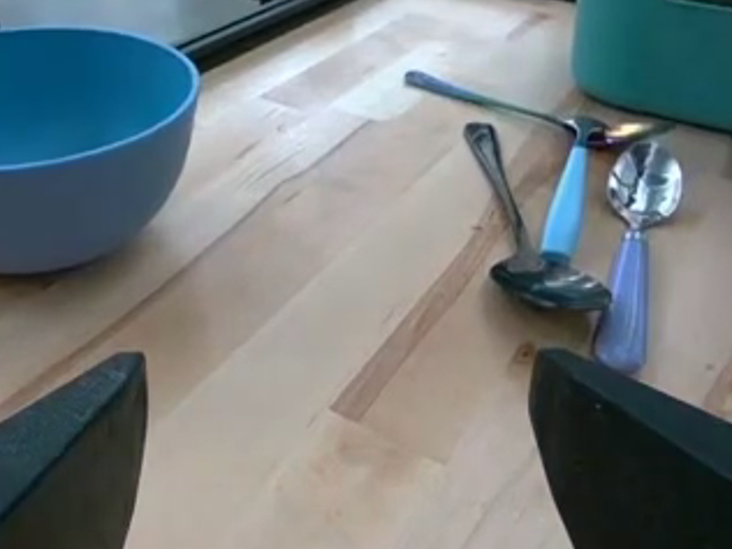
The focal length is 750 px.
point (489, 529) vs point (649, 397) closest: point (649, 397)
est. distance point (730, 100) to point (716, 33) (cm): 4.2
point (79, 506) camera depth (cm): 7.7
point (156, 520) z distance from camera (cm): 22.0
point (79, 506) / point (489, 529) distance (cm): 17.6
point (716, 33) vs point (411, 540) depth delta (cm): 20.8
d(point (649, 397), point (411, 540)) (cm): 14.7
